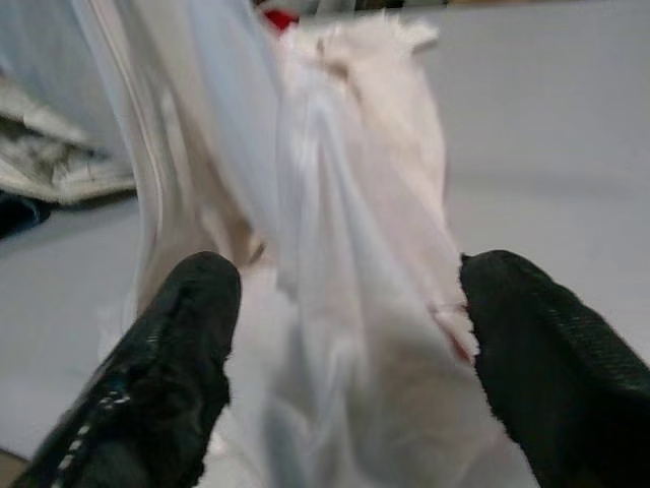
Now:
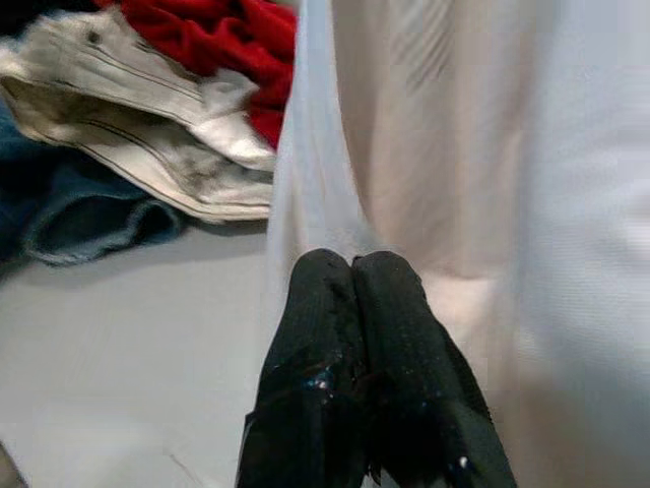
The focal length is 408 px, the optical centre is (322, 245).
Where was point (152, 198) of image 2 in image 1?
[4, 193]
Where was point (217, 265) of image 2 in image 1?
[84, 236]
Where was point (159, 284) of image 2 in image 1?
[34, 263]
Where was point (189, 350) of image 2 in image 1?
[74, 301]
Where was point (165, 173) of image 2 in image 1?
[10, 168]
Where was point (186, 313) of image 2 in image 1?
[65, 277]
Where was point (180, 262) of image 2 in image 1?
[48, 242]
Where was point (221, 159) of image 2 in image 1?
[63, 144]
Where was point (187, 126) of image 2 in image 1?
[21, 121]
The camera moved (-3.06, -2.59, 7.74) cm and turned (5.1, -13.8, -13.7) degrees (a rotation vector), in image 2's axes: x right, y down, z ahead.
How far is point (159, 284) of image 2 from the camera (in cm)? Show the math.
Match in image 1: (34, 263)
Lens distortion: small
Without the rotation = (34, 263) rotated by (-5.1, 13.8, 13.7) degrees = (160, 245)
Disparity in y = 245 - 284 = -39 px
Pixels from centre = 245 - 245 = 0 px
Depth = (focal length * move down - pixels from centre * move ahead) / disparity = (408 * (-2.59) - 0 * 7.74) / (-39) = (-1056.72 - 0) / (-39) = -1056.72 / (-39) = 27.1 cm
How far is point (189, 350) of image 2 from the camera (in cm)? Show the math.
Match in image 1: (74, 301)
Lens distortion: small
Without the rotation = (74, 301) rotated by (-5.1, 13.8, 13.7) degrees = (182, 286)
Disparity in y = 286 - 350 = -64 px
Pixels from centre = 286 - 245 = 41 px
Depth = (focal length * move down - pixels from centre * move ahead) / disparity = (408 * (-2.59) - 41 * 7.74) / (-64) = (-1056.72 - 317.34) / (-64) = -1374.06 / (-64) = 21.5 cm
